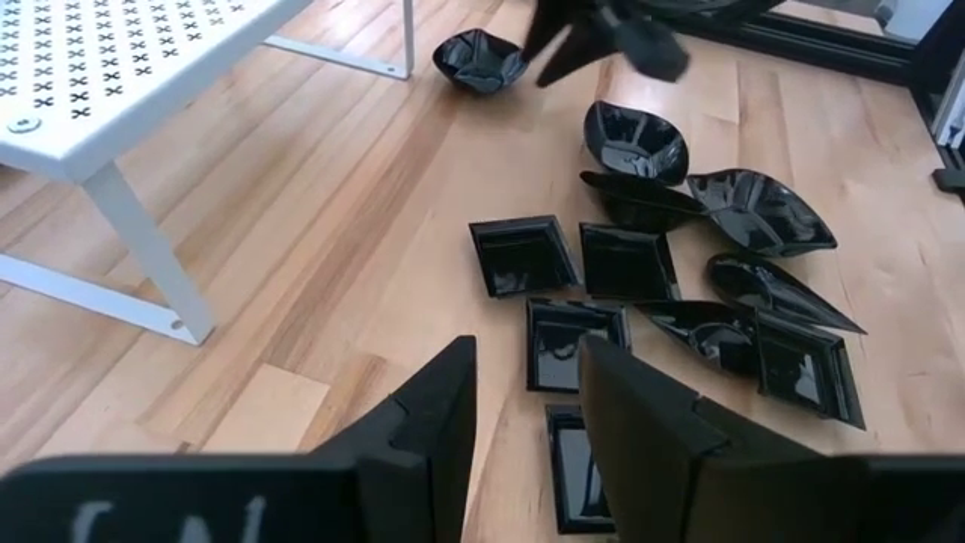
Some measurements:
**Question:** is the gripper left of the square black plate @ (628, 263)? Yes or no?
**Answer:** Yes

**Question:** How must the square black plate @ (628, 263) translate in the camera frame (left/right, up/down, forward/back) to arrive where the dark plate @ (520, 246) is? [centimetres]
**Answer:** Left: 7.2 cm, up: 1.1 cm, forward: 0.2 cm

